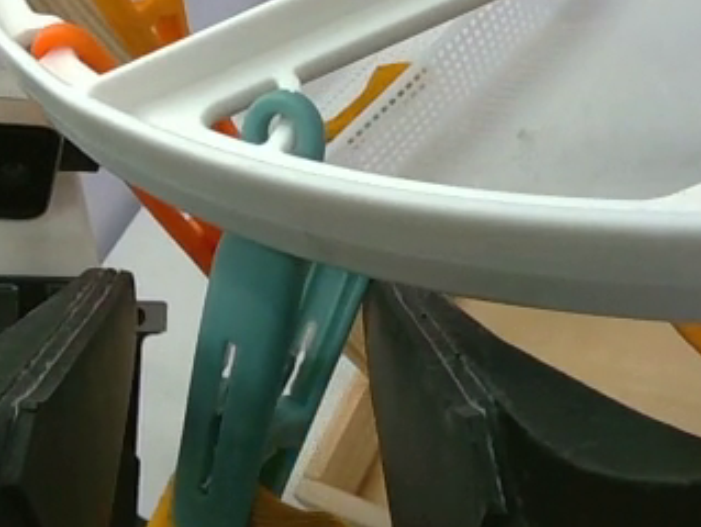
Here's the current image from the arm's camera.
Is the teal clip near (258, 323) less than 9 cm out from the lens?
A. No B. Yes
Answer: A.
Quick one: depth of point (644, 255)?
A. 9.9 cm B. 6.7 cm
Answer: A.
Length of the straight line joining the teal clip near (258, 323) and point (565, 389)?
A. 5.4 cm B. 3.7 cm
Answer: A.
